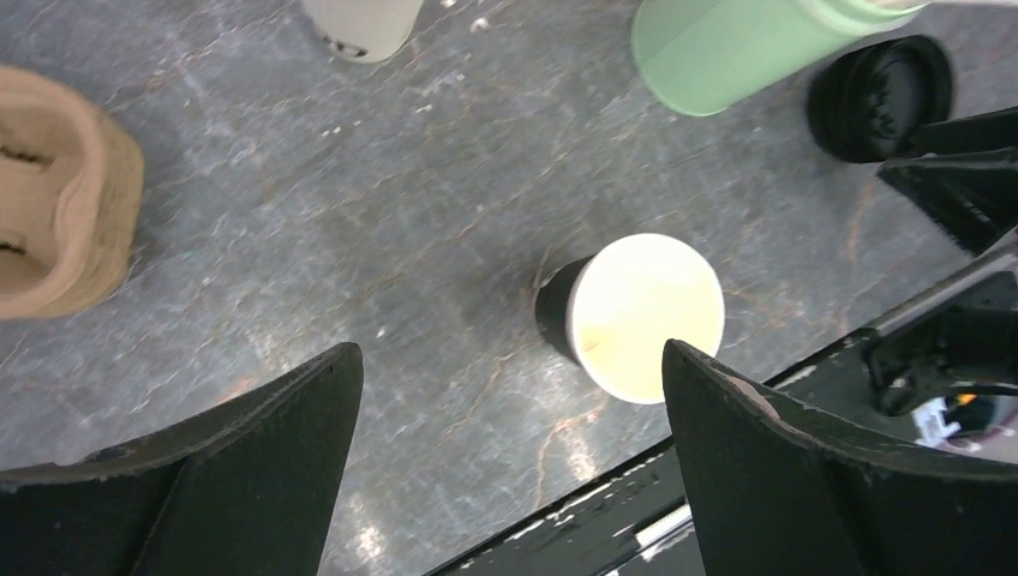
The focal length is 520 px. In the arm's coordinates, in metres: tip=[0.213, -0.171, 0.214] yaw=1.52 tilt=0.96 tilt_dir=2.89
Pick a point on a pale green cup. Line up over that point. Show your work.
Pale green cup: at (716, 47)
Where the gripper would land: (429, 331)
Error right in the picture ≈ 0.169 m
Error up in the picture ≈ 0.177 m
Picture right, in the arm's axes = (cos(yaw), sin(yaw)) = (cos(1.52), sin(1.52)) = (0.051, 0.999)
Picture up, in the arm's axes = (-sin(yaw), cos(yaw)) = (-0.999, 0.051)
Move = error right × picture right + error up × picture up = 0.169 × (0.051, 0.999) + 0.177 × (-0.999, 0.051) = (-0.168, 0.178) m
Goal = tip + move = (0.213, -0.171) + (-0.168, 0.178) = (0.045, 0.007) m
Distance to move = √((-0.168)² + 0.178²) = 0.245 m
Already lined up (within 0.02 m)? 0.245 ≥ 0.02, so no
